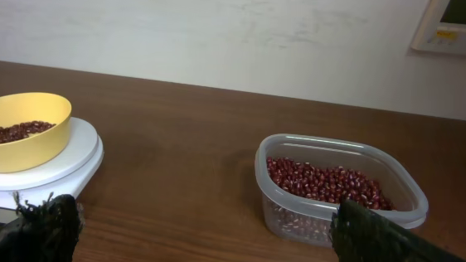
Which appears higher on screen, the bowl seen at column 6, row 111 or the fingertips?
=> the bowl seen at column 6, row 111
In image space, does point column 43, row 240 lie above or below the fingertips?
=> below
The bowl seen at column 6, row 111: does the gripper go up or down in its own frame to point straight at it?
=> down
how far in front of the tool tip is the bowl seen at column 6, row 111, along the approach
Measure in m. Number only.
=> 0.237
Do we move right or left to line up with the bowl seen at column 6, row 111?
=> left
